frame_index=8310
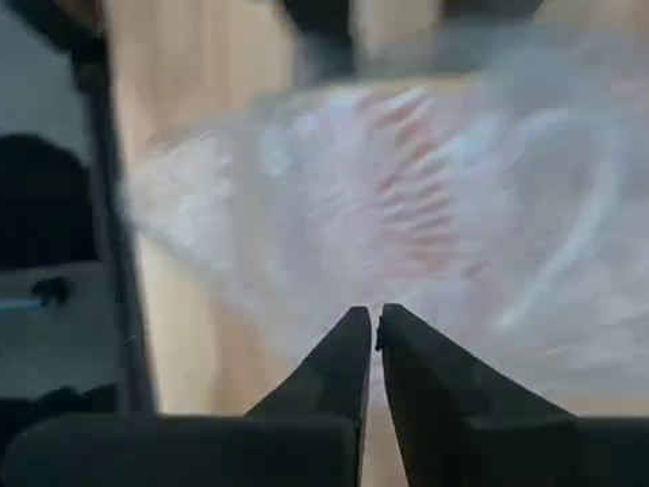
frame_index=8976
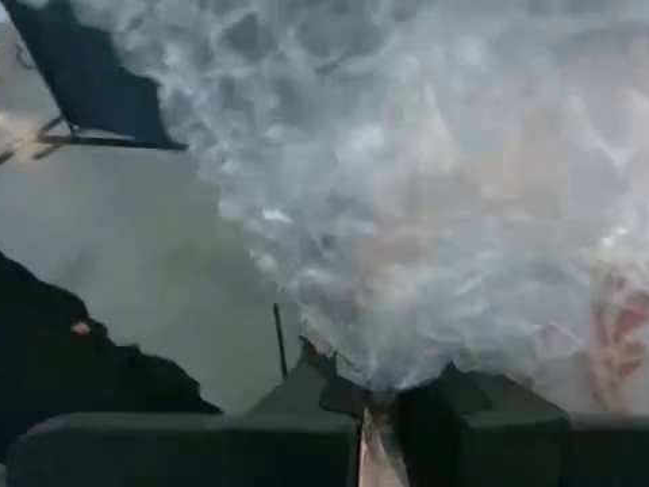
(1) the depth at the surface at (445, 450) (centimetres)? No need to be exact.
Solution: 6 cm.
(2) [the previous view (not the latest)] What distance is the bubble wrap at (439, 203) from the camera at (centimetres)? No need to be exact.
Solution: 20 cm.
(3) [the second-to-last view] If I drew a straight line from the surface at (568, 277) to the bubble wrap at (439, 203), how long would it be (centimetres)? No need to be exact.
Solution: 6 cm.
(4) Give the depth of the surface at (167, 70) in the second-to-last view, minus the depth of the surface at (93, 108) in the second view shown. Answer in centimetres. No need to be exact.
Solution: -137 cm.
